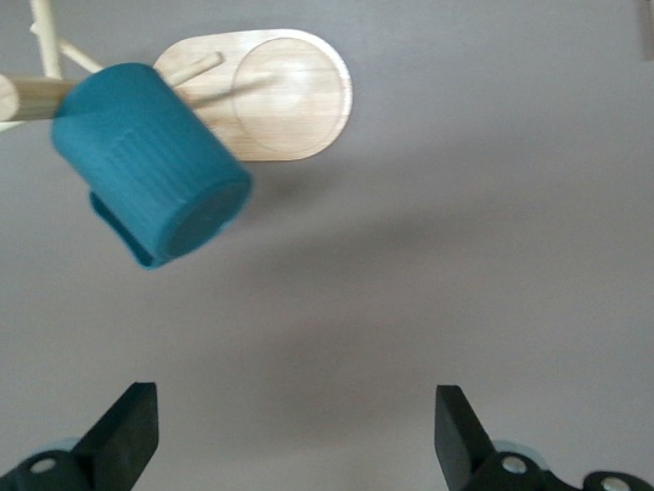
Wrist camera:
1. What's the grasp width for the cup in mm? Digits only.
116
2. Farther one, the cup or the rack?
rack
